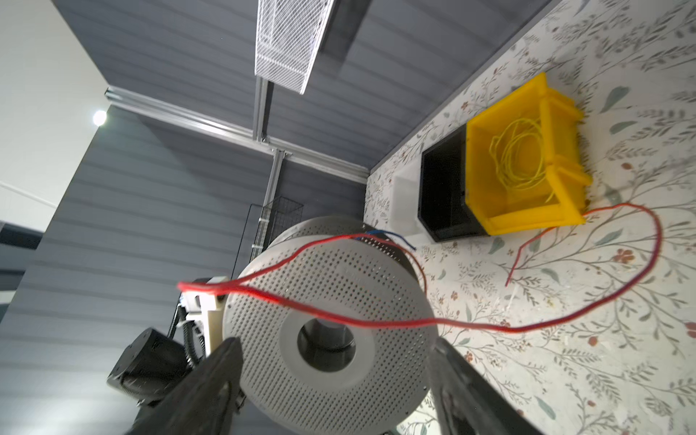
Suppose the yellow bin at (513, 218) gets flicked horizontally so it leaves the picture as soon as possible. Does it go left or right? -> right
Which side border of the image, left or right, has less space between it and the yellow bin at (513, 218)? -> right
